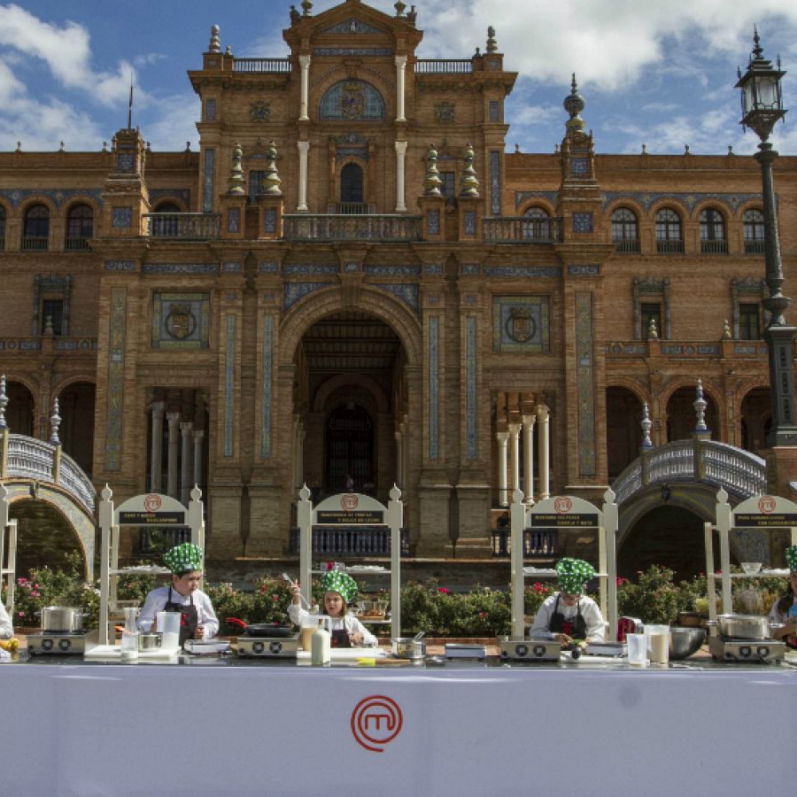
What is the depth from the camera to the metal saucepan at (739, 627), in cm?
646.5
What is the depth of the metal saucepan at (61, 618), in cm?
678.5
